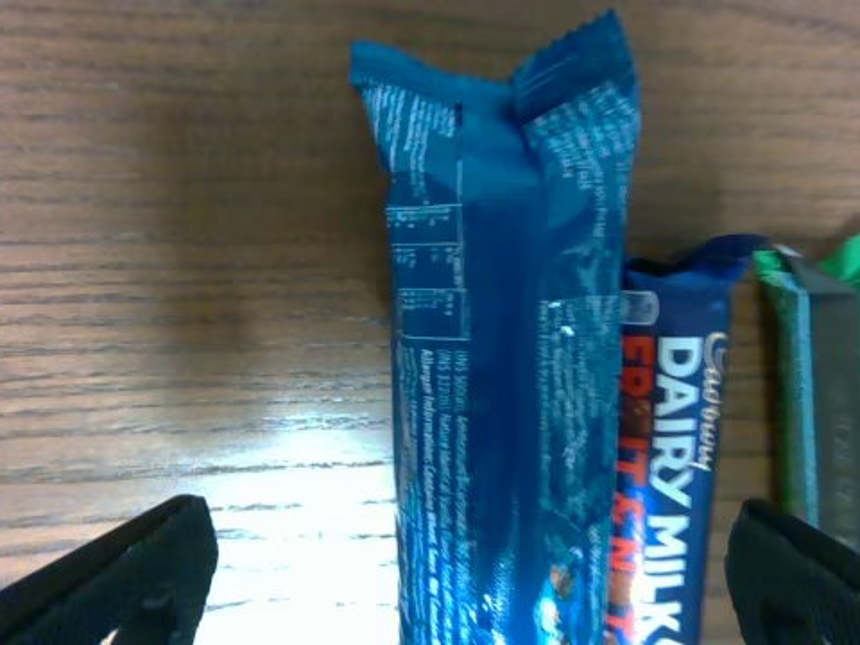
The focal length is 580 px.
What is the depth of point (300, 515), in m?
0.14
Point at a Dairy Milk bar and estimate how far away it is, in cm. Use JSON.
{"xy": [669, 484], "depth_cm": 13.1}
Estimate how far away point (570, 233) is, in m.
0.10
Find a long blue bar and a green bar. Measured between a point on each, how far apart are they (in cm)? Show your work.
Long blue bar: pixel (498, 359), depth ≈ 9.9 cm
Green bar: pixel (848, 412), depth ≈ 13.7 cm
Difference in the image plane ≈ 8.7 cm
Depth difference = 13.7 − 9.9 = 3.8 cm
Total distance = √(difference in the image plane² + depth difference²) = √(8.7² + 3.8²) = 9.5 cm
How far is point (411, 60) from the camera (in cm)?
11.7
